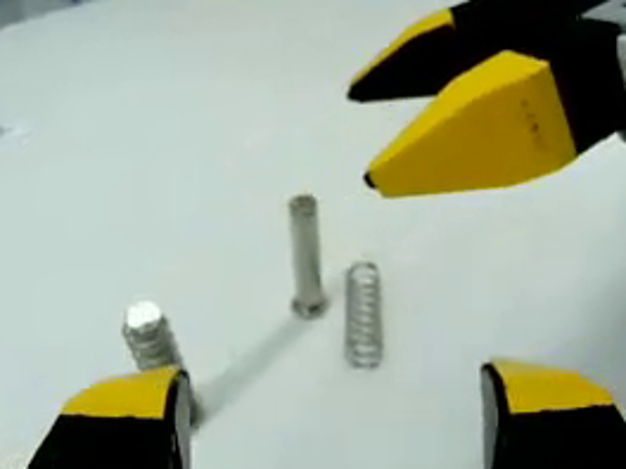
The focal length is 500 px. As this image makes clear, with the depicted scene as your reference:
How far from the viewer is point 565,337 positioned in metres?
0.20

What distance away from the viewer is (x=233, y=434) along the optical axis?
7.07 inches

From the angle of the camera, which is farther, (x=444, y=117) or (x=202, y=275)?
(x=202, y=275)

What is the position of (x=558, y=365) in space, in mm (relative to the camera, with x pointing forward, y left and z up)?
(192, -102, -60)

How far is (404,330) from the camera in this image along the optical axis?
21.8 centimetres

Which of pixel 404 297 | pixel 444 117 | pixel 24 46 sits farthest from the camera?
pixel 24 46

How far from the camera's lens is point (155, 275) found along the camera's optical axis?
25.3 cm

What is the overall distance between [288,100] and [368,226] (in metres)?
0.20

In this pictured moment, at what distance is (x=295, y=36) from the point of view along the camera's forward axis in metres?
0.60

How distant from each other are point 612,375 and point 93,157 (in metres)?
0.36

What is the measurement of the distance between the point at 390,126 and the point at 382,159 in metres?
0.28

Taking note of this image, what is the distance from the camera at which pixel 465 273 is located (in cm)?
24.5

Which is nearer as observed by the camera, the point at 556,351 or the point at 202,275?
the point at 556,351

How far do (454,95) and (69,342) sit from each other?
19.9 centimetres

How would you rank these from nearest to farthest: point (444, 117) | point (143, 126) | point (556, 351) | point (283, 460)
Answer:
point (444, 117), point (283, 460), point (556, 351), point (143, 126)

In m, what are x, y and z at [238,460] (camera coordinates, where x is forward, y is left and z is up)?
(0.170, 0.027, -0.084)

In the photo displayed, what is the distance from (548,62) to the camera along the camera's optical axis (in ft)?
0.30

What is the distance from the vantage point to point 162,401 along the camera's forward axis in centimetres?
9.6

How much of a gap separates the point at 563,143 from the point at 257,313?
166mm

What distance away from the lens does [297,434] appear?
179mm

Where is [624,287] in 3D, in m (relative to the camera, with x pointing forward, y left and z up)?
(0.223, -0.158, -0.035)

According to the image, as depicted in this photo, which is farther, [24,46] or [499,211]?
[24,46]

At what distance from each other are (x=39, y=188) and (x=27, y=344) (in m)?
0.15
